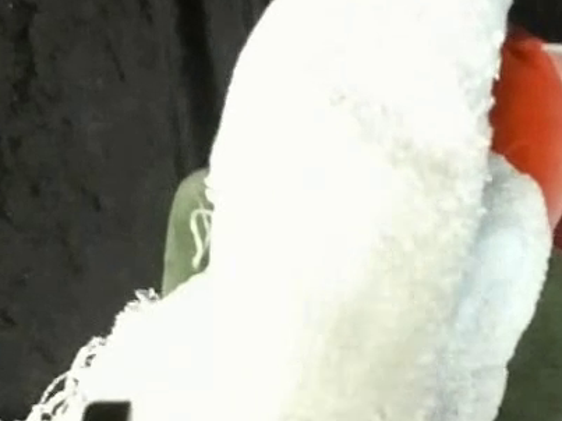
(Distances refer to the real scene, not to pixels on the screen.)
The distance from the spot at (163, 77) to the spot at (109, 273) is 7 centimeters.
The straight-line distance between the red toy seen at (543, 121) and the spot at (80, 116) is 17 centimeters.
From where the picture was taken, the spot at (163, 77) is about 34 centimeters away.
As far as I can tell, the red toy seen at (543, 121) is 24 centimeters from the camera.
